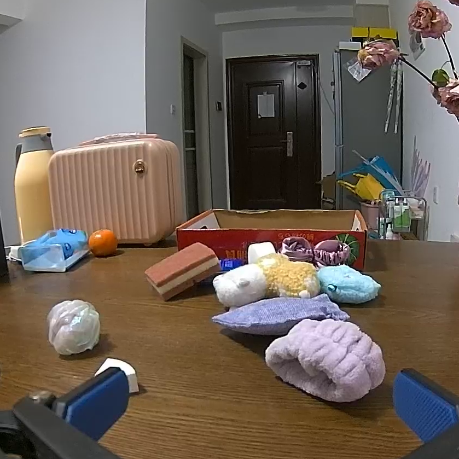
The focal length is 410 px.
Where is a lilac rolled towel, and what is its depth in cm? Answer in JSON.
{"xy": [327, 360], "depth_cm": 30.9}
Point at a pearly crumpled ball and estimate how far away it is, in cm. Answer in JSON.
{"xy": [73, 327], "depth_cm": 40.5}
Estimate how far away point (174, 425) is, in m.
0.309
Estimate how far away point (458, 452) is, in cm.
6.5
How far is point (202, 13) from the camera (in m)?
3.883
